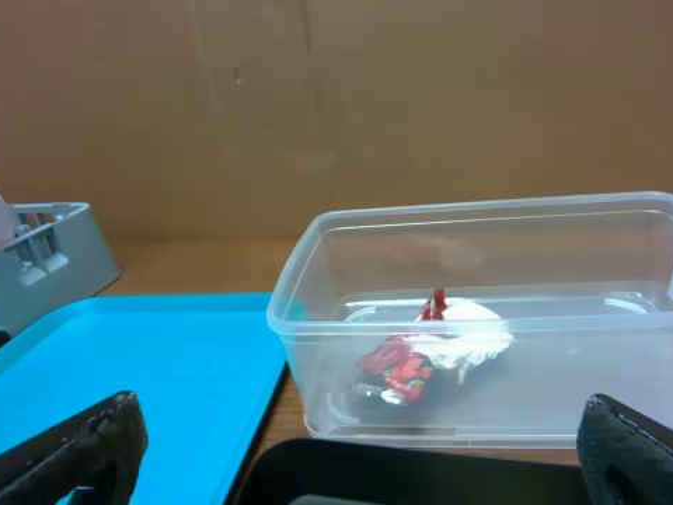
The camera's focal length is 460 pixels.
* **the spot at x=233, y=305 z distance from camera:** 500mm
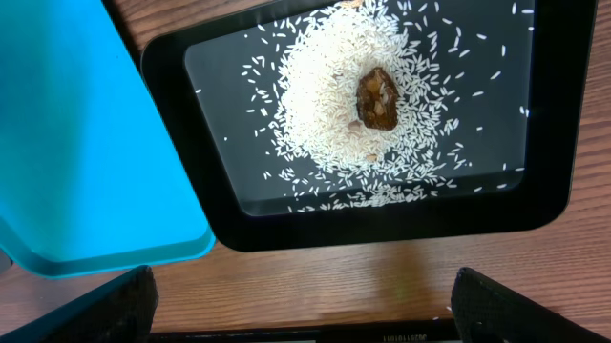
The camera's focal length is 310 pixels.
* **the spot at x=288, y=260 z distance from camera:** 331mm
